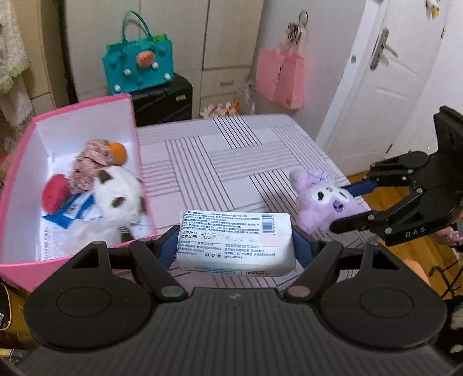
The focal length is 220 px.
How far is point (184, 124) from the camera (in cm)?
46.0
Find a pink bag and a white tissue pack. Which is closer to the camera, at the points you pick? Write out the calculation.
Pink bag: at (280, 67), depth ≈ 93.7 cm
White tissue pack: at (253, 244), depth ≈ 12.8 cm
Compare the depths: 12.8 < 93.7
Answer: white tissue pack
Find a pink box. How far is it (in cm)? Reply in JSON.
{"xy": [55, 136], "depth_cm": 29.3}
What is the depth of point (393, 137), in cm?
125.7
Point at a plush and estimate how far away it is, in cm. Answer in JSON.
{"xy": [119, 200], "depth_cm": 23.3}
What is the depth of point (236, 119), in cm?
50.6
